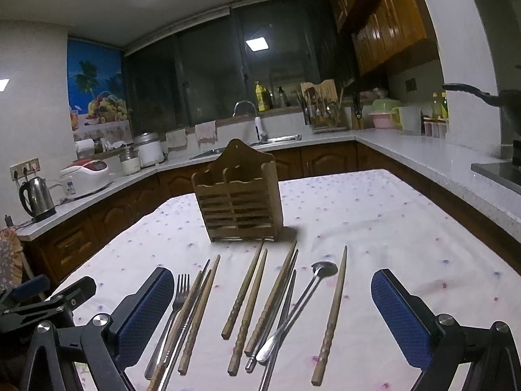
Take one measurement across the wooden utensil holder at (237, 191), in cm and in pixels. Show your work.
Real span ~ 18.6 cm
Edges: (229, 142), (243, 238)
Apparent span = sqrt((243 - 229)**2 + (238 - 142)**2) = 97 px
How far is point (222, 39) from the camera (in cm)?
189.2
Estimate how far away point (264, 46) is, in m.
1.876
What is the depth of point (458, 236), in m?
0.286
